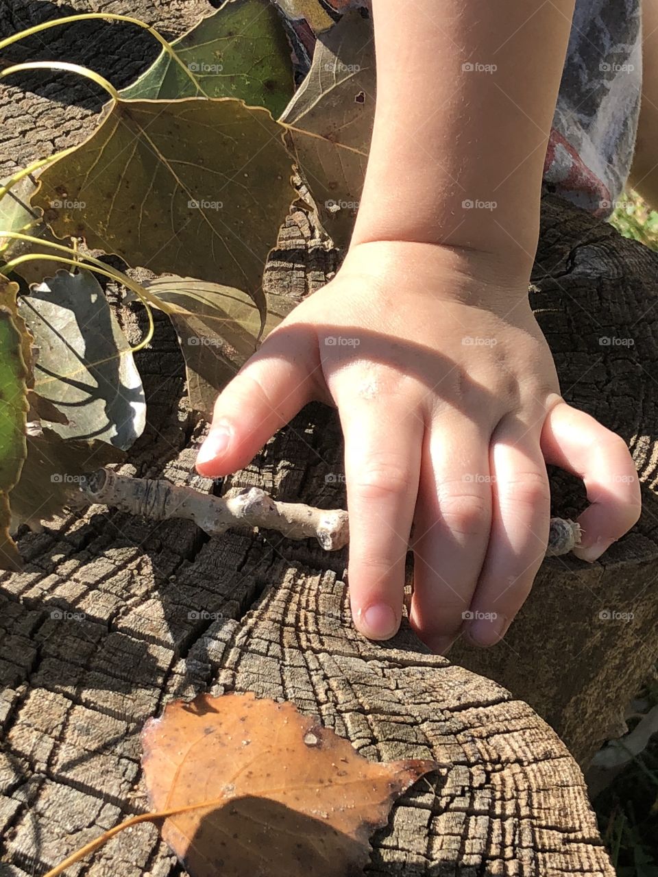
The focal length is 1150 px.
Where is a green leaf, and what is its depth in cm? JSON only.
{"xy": [178, 190], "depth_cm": 31.2}
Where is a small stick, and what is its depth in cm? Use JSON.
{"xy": [248, 511], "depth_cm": 29.6}
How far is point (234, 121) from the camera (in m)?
0.305
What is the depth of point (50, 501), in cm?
28.9
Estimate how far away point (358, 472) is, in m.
0.310
